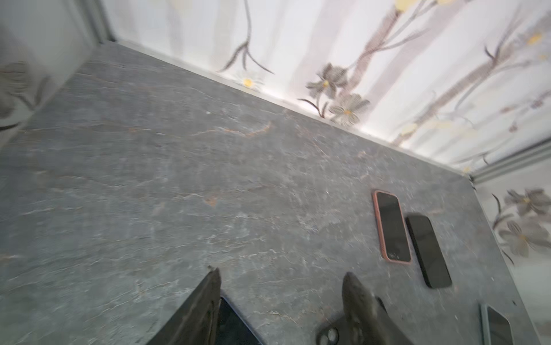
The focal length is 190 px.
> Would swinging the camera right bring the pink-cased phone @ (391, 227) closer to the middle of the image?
yes
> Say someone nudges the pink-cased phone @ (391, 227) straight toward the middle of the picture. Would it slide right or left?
left
